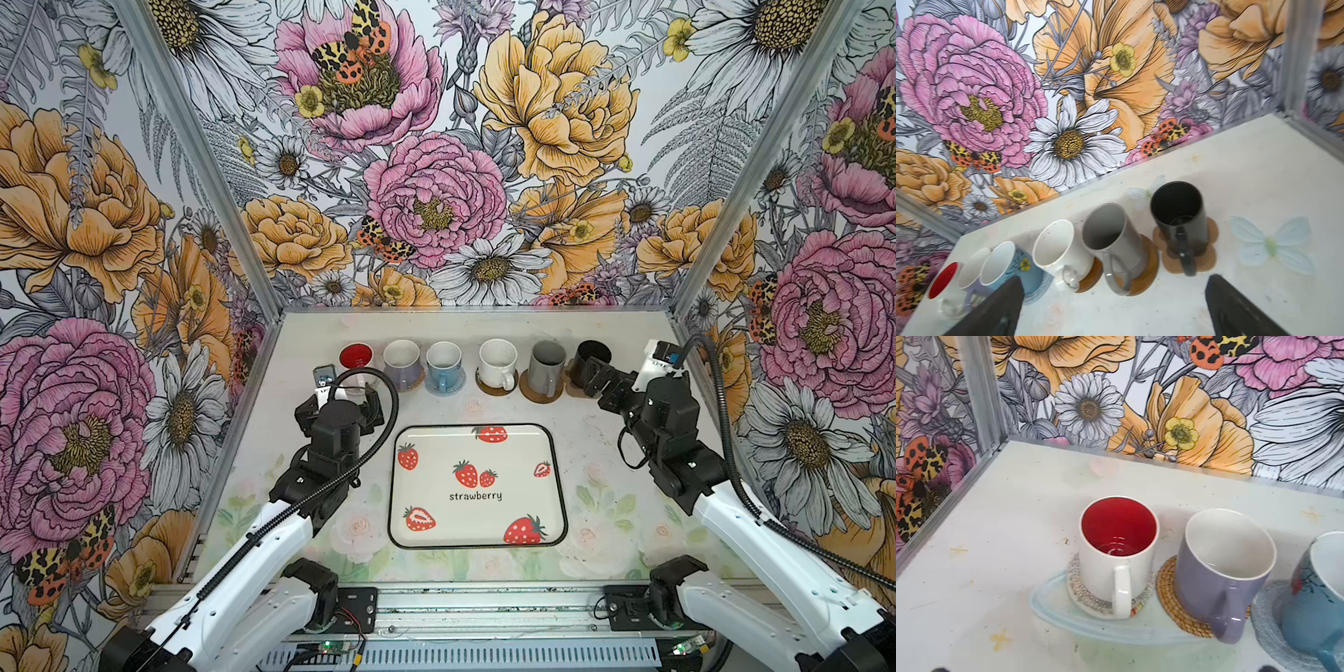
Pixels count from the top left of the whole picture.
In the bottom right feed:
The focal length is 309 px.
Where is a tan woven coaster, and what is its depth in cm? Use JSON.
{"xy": [1171, 598], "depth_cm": 35.6}
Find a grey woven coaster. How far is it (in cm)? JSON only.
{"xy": [1268, 622], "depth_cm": 34.0}
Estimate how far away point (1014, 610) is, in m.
0.344
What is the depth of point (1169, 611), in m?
0.345
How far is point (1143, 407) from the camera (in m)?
0.531
